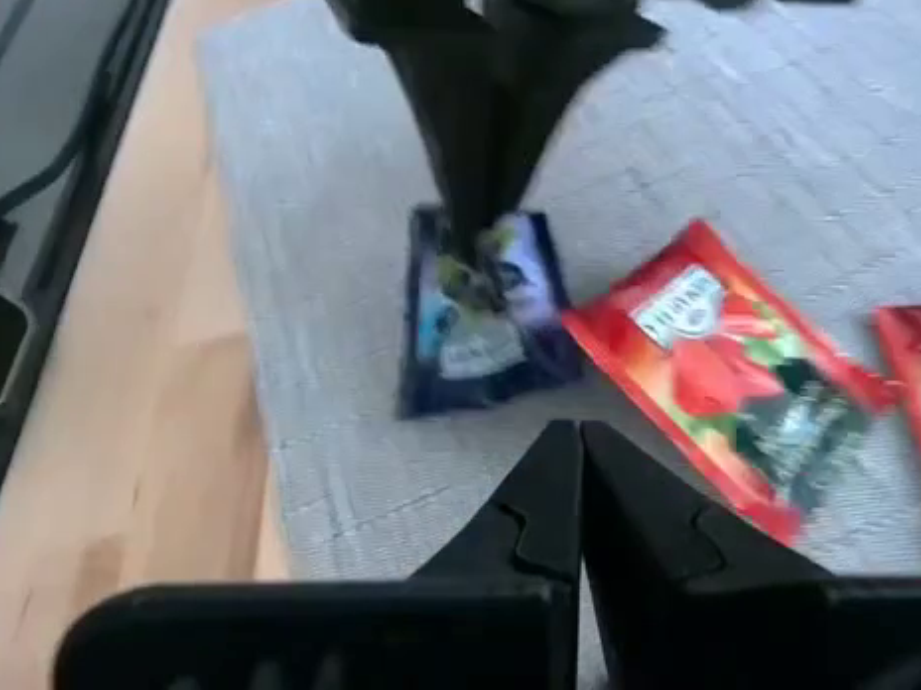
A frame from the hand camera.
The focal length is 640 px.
Input: What would the red sachet seen at (763, 403) measure tip to tip? A rough figure will do. Tell me briefly.
Output: Maybe 8 cm.
